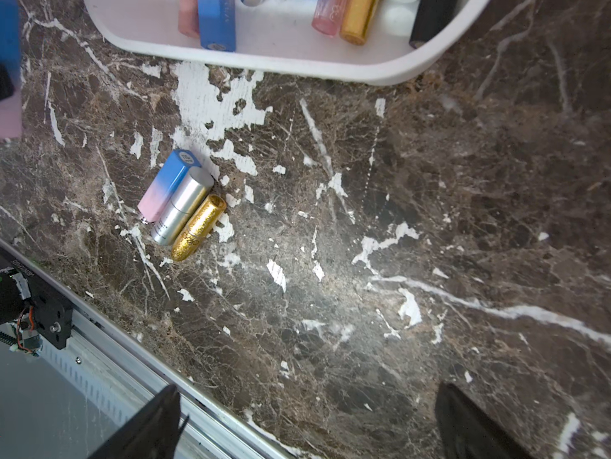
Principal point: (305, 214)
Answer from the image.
<question>from the fingertips to the blue-and-pink square lipstick, what's the x, y, z offset in inches? axes are x right, y down, z forward.</question>
<answer>(-4.7, -2.9, 5.7)</answer>
